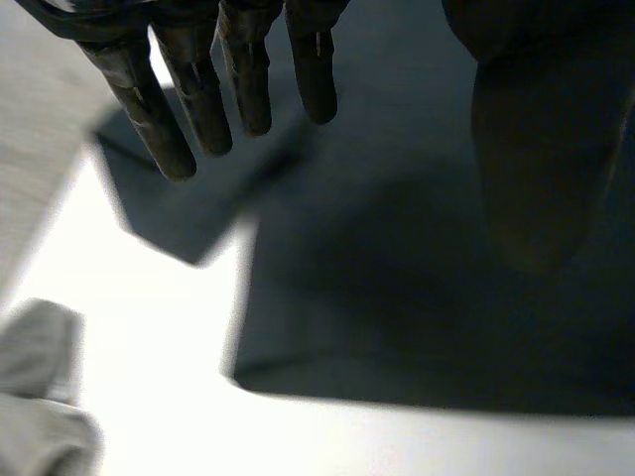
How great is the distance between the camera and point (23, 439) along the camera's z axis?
0.963 ft

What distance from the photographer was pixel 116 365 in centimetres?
35.2

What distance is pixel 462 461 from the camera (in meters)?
0.17

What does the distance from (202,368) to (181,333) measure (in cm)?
4.5

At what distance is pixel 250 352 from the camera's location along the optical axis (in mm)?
257

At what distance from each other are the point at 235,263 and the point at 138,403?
13.8 cm

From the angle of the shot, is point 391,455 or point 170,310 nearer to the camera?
point 391,455

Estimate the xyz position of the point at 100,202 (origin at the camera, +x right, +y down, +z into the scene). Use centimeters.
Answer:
(-30.9, -5.5, 55.0)

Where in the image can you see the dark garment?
(398,249)

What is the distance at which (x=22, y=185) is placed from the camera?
64.4 cm

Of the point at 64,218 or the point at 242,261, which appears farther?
the point at 64,218

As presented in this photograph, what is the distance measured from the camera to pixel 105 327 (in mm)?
390

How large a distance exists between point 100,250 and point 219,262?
24.2 cm

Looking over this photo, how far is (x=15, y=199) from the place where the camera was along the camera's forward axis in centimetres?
63.8

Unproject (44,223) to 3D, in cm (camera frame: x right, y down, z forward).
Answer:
(-47.6, -3.1, 67.0)

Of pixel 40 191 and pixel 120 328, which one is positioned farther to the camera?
pixel 40 191

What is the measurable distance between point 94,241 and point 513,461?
0.51 metres

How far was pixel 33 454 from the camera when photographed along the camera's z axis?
28.9 cm
